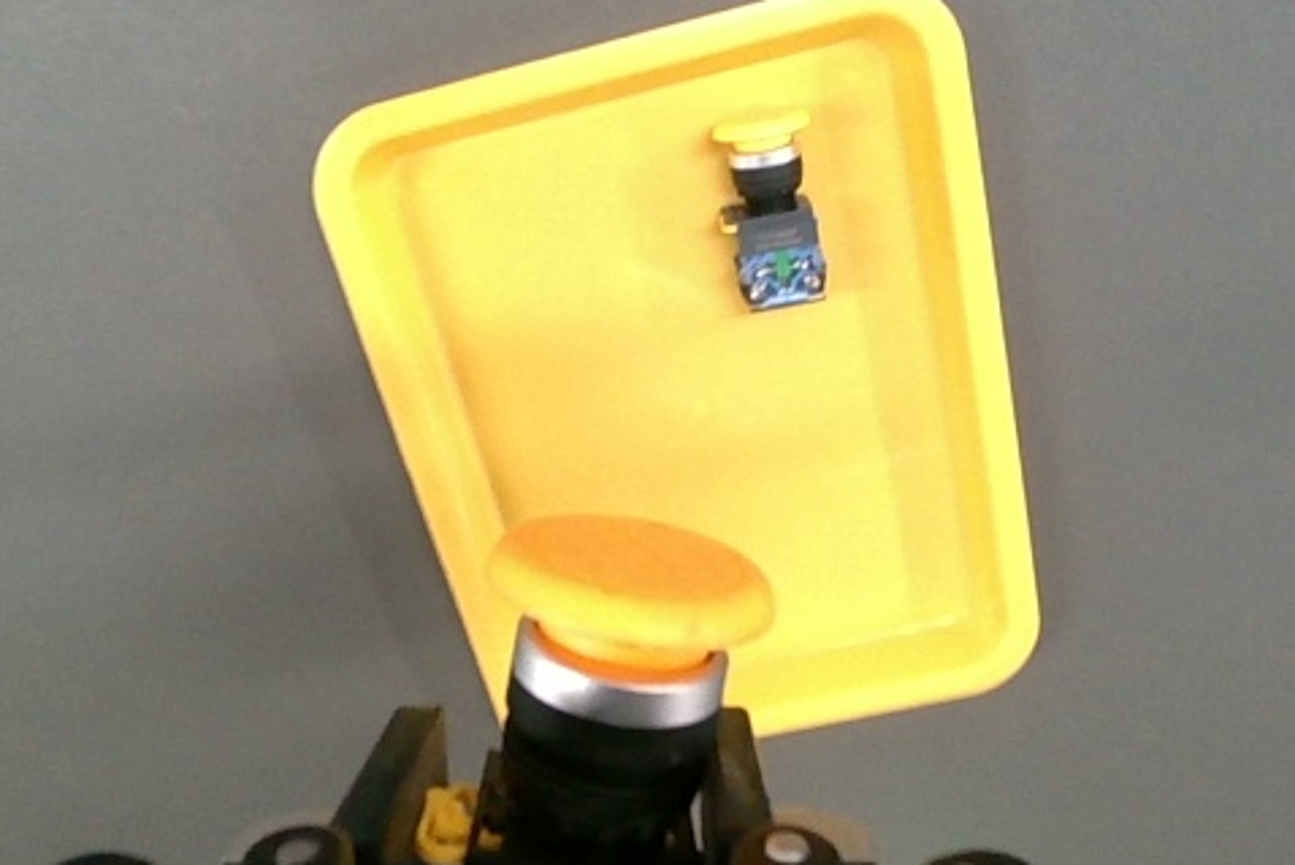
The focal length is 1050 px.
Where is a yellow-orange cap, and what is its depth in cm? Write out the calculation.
Location: (638, 595)
Edge pixels: (491, 553), (766, 628)
Size in the image = sqrt((766 - 491)^2 + (628 - 553)^2) = 285 px
Actual size: about 3.8 cm
Distance from the camera = focal length * actual size / size in the image = 1050 * 3.8 / 285 = 14.0 cm
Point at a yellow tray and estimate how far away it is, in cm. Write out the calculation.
Location: (570, 359)
Edge pixels: (406, 463), (998, 315)
Size in the image = sqrt((998 - 406)^2 + (463 - 315)^2) = 610 px
Actual size: about 26.4 cm
Distance from the camera = focal length * actual size / size in the image = 1050 * 26.4 / 610 = 45.4 cm
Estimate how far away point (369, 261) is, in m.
0.433
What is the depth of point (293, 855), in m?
0.116
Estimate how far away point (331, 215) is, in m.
0.425
